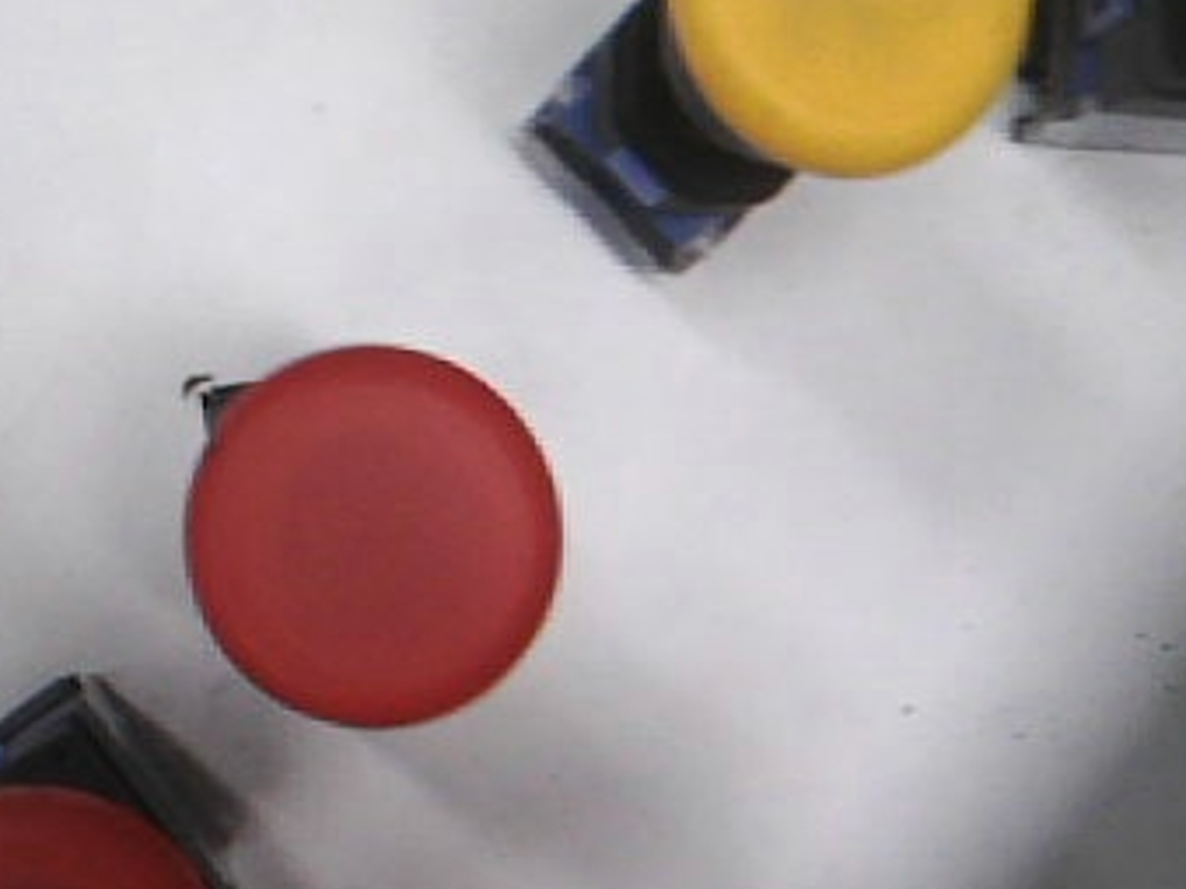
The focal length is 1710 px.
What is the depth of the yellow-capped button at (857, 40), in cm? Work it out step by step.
Real size ≈ 3.6 cm
Endpoints: (676, 40), (1023, 40)
Size in the image = 1023 − 676 = 347 px
Depth = focal length × real size / size in the image = 1710 × 3.6 / 347 = 17.7 cm
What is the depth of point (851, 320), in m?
0.256
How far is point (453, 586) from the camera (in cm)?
17.4
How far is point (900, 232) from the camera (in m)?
0.256
